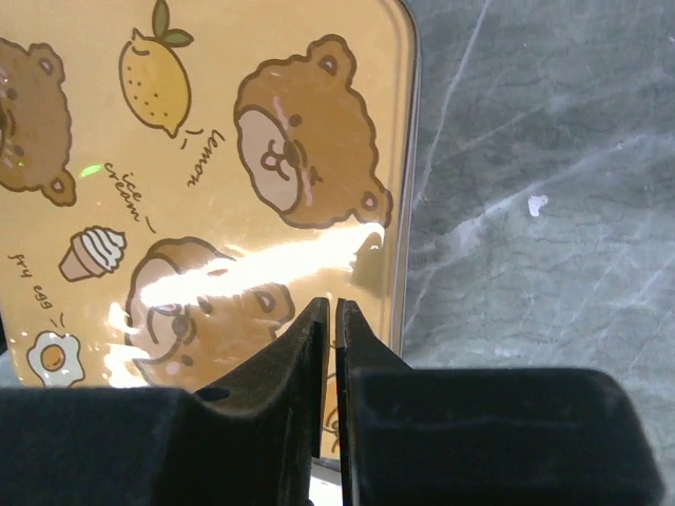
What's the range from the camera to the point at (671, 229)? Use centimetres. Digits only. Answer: 18.2
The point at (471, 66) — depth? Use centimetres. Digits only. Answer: 18.8
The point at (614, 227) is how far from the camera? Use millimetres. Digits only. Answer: 189
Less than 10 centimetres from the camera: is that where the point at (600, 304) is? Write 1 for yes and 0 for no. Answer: 0
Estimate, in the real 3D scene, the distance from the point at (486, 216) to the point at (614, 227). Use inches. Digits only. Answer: 2.1
